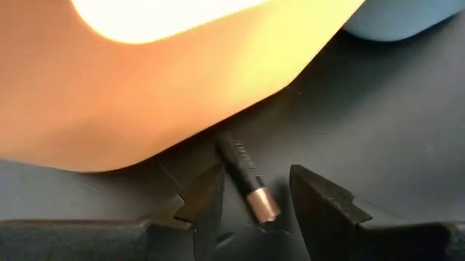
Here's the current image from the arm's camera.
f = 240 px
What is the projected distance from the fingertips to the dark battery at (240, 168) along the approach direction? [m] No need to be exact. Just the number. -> 0.01
